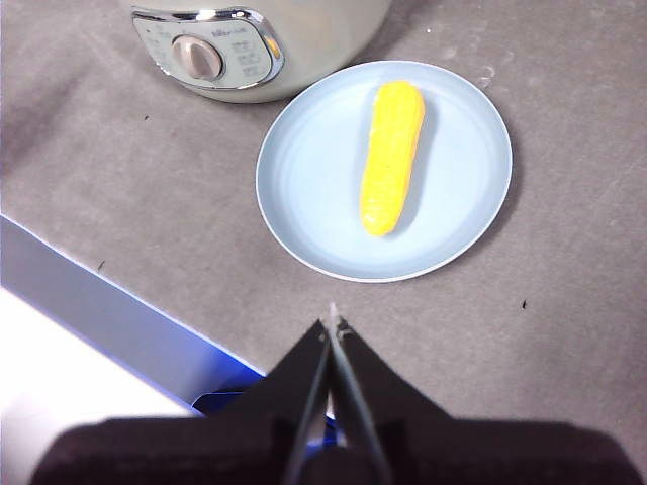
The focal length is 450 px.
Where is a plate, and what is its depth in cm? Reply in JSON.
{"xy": [313, 151], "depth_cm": 39.9}
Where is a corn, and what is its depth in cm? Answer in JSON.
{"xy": [398, 105], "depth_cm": 35.4}
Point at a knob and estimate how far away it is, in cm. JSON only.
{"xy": [194, 55], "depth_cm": 35.5}
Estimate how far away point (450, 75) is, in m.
0.38
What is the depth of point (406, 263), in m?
0.34
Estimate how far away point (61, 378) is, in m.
0.42
